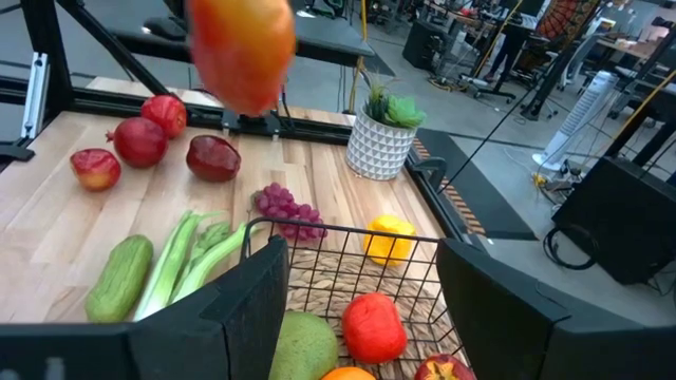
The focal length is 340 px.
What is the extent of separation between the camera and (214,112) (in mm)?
759

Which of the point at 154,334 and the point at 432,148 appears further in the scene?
the point at 432,148

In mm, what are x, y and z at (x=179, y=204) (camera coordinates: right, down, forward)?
(-247, 19, 538)

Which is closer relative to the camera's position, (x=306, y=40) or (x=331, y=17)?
(x=306, y=40)

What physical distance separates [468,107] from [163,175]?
424.2 cm

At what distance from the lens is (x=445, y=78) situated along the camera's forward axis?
4570 mm

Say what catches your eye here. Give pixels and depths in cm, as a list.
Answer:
- red pepper (372, 326): 36.4 cm

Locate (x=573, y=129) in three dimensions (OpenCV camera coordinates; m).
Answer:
(2.159, -0.571, 3.072)

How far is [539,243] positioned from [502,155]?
50.43 inches

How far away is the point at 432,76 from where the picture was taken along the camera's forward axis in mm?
4676

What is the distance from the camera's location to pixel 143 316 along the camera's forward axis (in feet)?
1.13

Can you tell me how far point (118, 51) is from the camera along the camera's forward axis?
61.7cm

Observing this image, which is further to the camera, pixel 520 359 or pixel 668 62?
pixel 668 62

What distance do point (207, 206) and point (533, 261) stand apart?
2062 millimetres

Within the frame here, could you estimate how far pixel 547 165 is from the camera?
3202mm

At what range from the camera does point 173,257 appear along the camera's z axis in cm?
42.1

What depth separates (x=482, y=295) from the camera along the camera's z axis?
0.259 ft

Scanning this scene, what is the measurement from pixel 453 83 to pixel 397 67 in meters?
0.84
